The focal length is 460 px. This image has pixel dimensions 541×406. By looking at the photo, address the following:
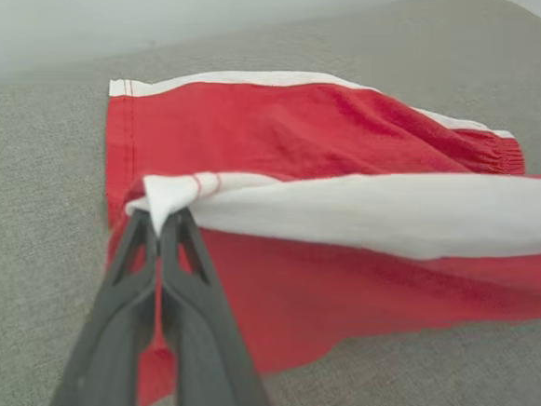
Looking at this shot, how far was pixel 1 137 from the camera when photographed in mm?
264

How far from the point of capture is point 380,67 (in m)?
0.424

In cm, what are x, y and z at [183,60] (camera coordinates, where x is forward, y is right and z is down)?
(37.6, -7.1, -12.1)

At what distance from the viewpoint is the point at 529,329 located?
29.4 cm

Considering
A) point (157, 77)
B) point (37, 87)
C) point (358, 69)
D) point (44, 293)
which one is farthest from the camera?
point (358, 69)

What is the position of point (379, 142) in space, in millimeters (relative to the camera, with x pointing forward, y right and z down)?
(323, 69, -40)

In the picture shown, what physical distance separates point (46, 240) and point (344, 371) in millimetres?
163

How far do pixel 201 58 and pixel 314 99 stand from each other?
0.114 meters

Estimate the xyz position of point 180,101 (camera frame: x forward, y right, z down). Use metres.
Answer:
(0.308, -0.061, -0.070)

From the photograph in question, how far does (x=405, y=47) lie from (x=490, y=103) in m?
0.090

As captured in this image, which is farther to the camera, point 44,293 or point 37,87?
point 37,87

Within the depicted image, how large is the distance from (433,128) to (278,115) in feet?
0.331

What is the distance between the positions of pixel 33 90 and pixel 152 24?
255mm

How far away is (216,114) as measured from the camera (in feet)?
0.997

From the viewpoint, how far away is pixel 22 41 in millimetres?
434

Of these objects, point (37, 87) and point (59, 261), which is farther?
point (37, 87)

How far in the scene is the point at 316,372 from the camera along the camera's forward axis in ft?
0.769

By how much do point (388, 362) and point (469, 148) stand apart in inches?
6.04

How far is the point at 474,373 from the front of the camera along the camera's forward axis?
266mm

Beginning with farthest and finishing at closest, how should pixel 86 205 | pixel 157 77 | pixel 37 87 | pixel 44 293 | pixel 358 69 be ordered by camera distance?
1. pixel 358 69
2. pixel 157 77
3. pixel 37 87
4. pixel 86 205
5. pixel 44 293

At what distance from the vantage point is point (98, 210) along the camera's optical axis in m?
0.247

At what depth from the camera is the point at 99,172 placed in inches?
10.39

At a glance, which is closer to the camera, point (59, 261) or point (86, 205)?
point (59, 261)
